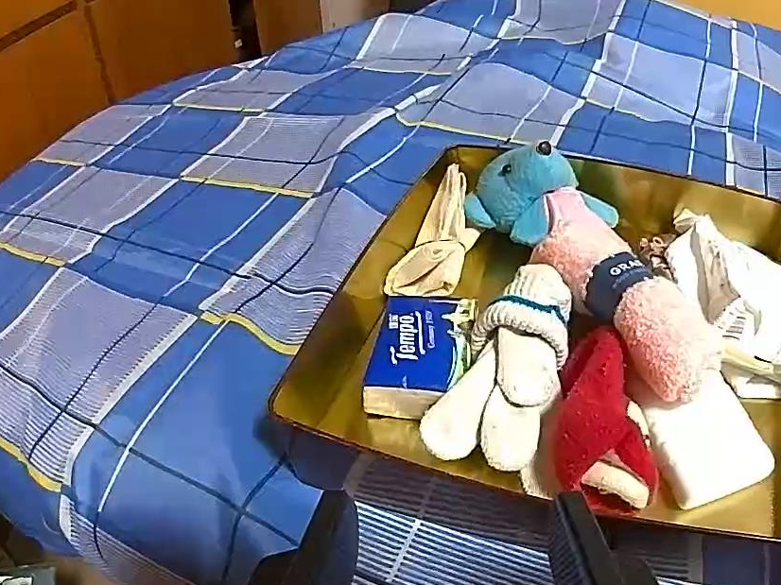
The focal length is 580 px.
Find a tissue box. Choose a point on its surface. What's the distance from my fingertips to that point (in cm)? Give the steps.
Where the fingertips would meet: pixel (450, 503), depth: about 13.1 cm
Tissue box: pixel (419, 352), depth: about 31.2 cm
Ahead = object depth - fingertip depth = 31.2 - 13.1 = 18.1 cm
Right of the fingertips: about -1.7 cm
Down from the fingertips: about -3.4 cm
Straight-line distance = sqrt(ahead^2 + right^2 + down^2) = sqrt(18.1^2 + (-1.7)^2 + (-3.4)^2) = 18.5 cm
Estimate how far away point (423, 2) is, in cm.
110.1
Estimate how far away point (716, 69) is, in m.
0.642
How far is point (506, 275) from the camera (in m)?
0.390
